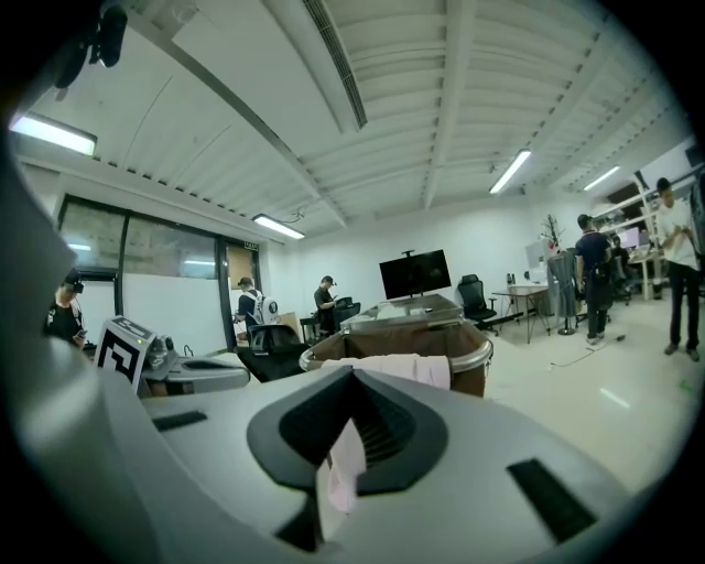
Seen from the camera, the point at 397,149 lies at a depth of 1.80 metres.
The distance separating the point at 280,301 and the point at 421,182 is roughly 3.69 metres.
The depth of the point at 280,301 minus the depth of the point at 207,203 comes out to 1.50 metres.
Relative to the camera, the point at 311,273 sits at a depth of 3.94 metres.
The camera's distance to the point at 382,247 comes out to 3.49 metres.
Along the camera's viewing axis, the point at 421,182 is 2.59 metres out.
